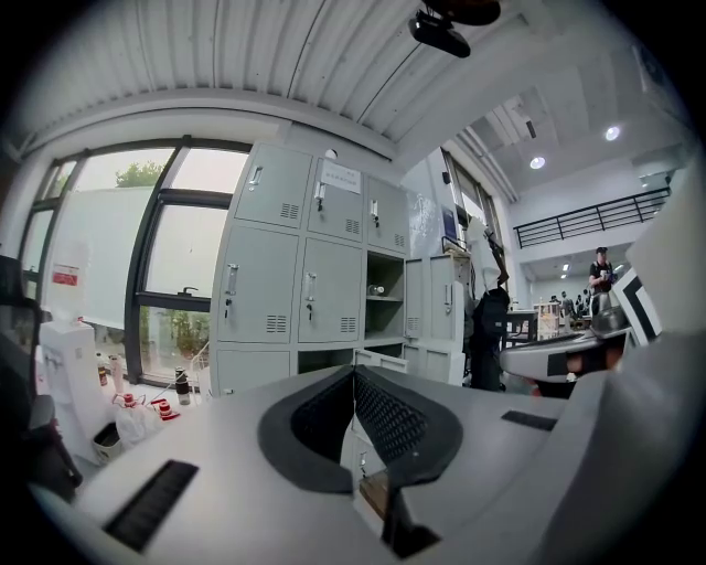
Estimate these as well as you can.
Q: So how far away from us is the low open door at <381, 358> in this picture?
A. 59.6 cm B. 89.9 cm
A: A.
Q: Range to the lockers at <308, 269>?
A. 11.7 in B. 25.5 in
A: B.
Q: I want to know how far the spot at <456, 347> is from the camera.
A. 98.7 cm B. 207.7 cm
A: A.
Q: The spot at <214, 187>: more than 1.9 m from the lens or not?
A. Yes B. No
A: B.
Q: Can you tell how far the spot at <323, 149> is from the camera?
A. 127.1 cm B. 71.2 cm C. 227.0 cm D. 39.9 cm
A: A.
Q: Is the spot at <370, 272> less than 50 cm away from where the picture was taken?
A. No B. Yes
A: A.
